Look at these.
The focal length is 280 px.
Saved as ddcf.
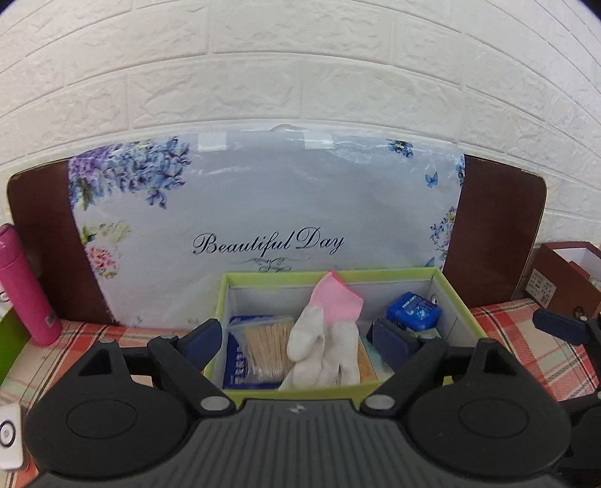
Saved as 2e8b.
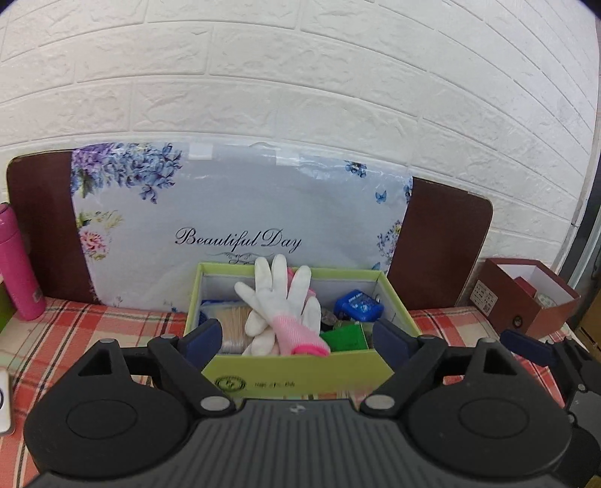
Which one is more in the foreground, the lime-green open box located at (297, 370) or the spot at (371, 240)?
The lime-green open box located at (297, 370)
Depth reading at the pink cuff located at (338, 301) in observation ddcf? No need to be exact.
Approximately 32 cm
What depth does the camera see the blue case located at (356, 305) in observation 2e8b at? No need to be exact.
Approximately 40 cm
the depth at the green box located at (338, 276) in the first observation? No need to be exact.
Approximately 33 cm
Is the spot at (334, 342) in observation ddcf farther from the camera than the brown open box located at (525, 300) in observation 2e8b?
No
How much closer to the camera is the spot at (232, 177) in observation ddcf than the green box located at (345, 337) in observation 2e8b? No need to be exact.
6 cm
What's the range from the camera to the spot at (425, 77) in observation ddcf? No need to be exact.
Approximately 25 cm
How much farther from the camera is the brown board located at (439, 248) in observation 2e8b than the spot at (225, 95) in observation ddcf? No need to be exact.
19 cm
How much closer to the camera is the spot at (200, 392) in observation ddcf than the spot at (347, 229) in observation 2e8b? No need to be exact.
33 cm
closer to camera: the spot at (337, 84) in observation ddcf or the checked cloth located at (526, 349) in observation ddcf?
The spot at (337, 84) in observation ddcf
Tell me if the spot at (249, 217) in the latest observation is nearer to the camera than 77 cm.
Yes
